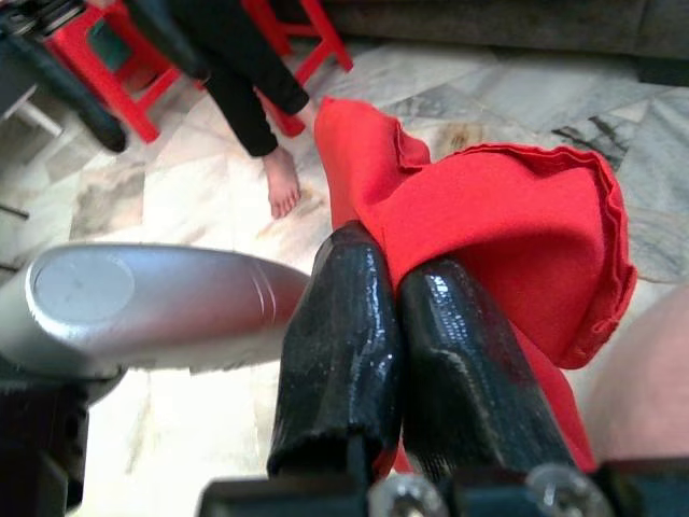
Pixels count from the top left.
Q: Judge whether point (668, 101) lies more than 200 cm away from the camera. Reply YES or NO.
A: NO
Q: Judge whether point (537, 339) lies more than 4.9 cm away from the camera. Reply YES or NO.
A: YES
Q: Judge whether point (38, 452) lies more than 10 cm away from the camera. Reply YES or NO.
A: YES
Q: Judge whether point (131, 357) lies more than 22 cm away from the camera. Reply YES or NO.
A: YES
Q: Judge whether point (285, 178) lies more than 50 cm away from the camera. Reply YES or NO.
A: YES
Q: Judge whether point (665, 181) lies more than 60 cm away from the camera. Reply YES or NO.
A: YES
